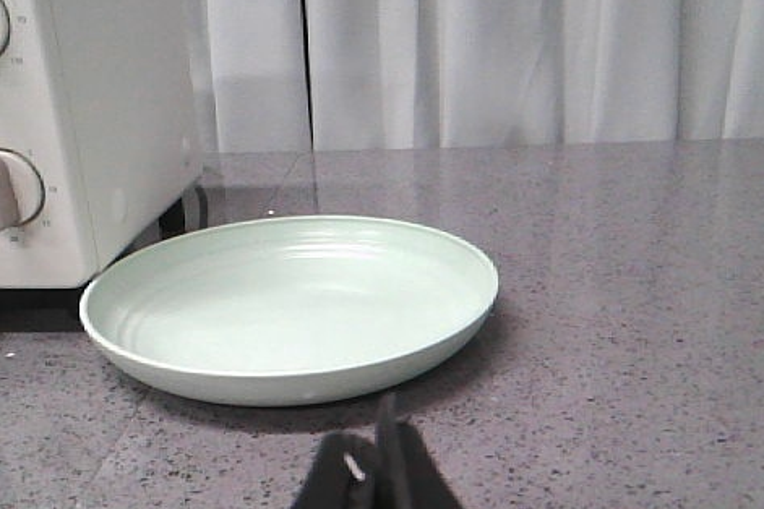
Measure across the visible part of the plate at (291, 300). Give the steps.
Actual size ≈ 18.1 cm
Edges: (78, 311), (490, 311)
Size in pixels = 490 − 78 = 412 px
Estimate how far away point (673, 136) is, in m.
0.737
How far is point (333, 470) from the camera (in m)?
0.099
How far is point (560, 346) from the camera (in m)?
0.367
